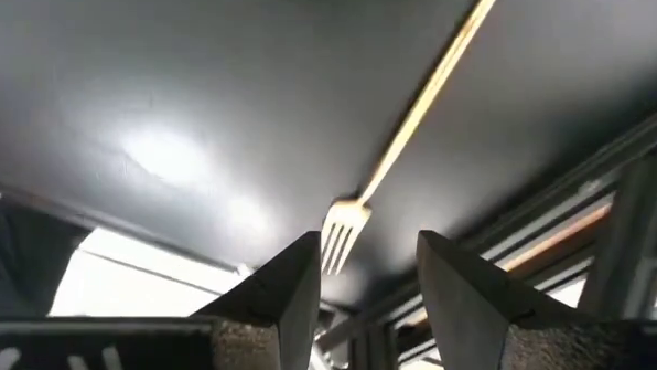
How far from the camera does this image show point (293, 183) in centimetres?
20.6

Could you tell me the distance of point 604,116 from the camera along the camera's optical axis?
0.165 m

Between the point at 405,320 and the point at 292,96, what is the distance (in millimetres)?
201

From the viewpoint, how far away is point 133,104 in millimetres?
174

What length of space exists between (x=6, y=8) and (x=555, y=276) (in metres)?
0.315

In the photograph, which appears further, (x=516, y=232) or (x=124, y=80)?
(x=516, y=232)

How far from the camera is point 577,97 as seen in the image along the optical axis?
0.159 meters

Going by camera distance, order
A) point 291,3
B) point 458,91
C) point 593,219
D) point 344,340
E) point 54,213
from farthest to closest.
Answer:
point 344,340
point 54,213
point 593,219
point 458,91
point 291,3

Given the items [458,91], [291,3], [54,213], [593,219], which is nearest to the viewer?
[291,3]

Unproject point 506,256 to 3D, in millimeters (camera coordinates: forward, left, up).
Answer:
(219, -110, -44)

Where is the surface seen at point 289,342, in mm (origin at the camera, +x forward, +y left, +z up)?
(66, 7, -29)

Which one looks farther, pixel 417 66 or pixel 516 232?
pixel 516 232

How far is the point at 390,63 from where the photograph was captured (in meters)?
0.153

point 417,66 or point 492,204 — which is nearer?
point 417,66

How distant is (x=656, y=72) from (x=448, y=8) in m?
0.097

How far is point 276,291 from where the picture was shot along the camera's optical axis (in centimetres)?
6.7

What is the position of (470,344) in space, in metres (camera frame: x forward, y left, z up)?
(0.070, -0.028, -0.031)

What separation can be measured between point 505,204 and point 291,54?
0.491ft

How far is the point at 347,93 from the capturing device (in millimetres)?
164

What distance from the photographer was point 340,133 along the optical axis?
18.0cm

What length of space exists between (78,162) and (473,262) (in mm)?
214

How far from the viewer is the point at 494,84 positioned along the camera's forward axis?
6.19 inches

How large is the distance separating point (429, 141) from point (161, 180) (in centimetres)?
15.2
